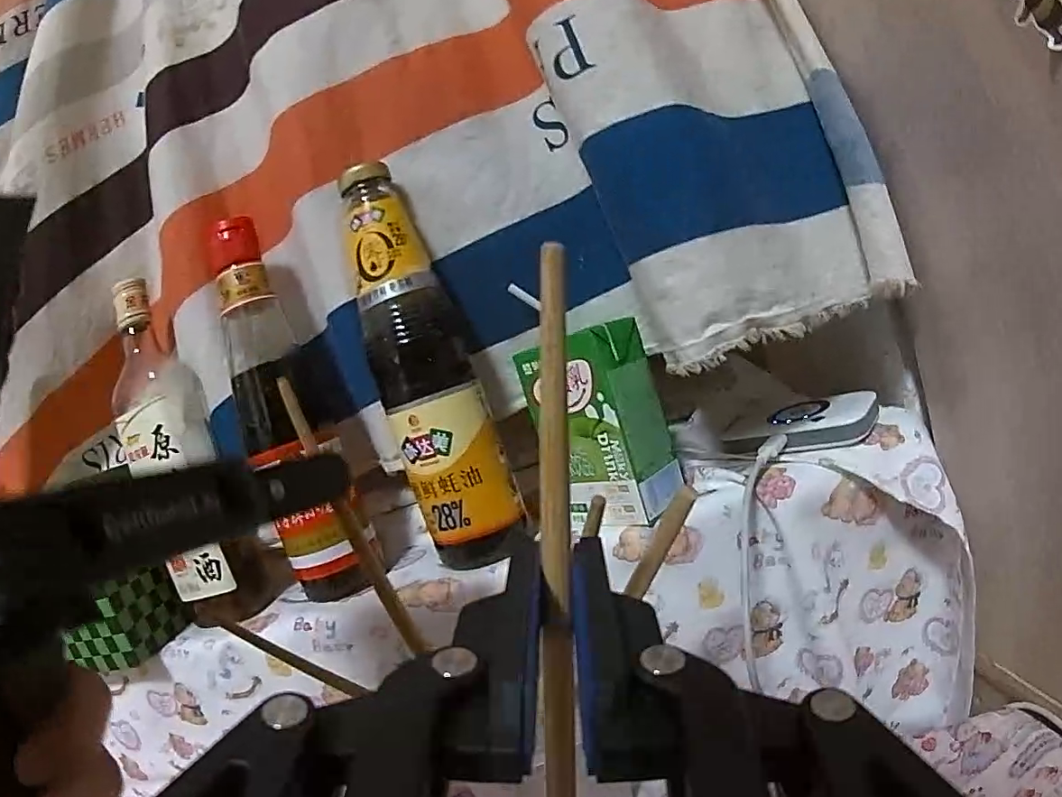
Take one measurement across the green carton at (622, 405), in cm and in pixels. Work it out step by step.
Actual size ≈ 10.8 cm
Edge pixels: (619, 320), (628, 524)
Size in pixels = √((628 - 619)² + (524 - 320)²) = 204 px
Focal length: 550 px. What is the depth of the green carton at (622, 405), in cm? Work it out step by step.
Distance from the camera = focal length · actual size / size in pixels = 550 · 10.8 / 204 = 29.1 cm
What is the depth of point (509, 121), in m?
0.318
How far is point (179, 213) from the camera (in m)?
0.310
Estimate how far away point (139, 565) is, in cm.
7.4
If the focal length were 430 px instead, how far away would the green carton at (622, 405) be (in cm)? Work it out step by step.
Distance from the camera = focal length · actual size / size in pixels = 430 · 10.8 / 204 = 22.8 cm
